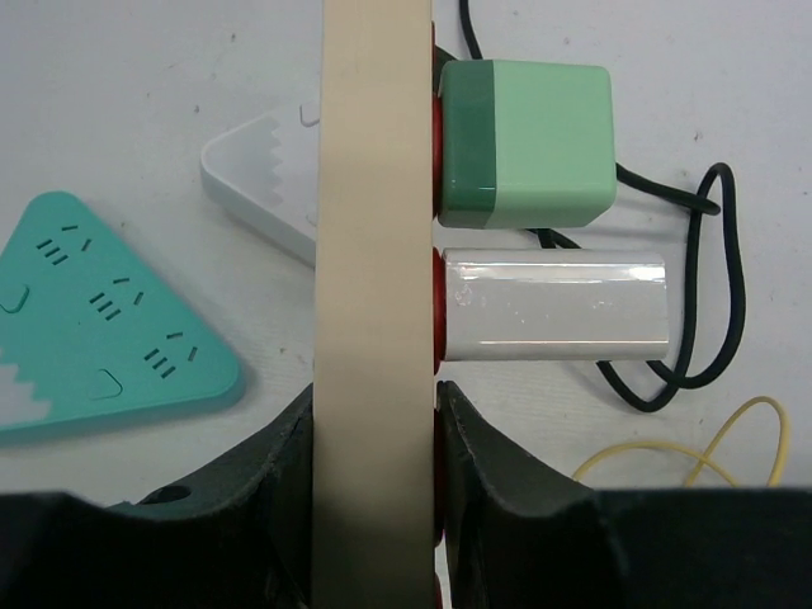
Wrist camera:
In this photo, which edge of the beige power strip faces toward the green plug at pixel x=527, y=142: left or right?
Right
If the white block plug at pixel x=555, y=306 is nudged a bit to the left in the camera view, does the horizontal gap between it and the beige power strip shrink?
Yes
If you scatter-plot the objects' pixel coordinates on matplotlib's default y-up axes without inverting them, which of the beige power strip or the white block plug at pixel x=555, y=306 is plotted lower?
The beige power strip
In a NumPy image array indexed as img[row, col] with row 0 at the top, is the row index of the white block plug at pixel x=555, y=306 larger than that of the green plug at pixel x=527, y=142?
Yes
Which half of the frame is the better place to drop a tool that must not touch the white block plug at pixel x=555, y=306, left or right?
Left
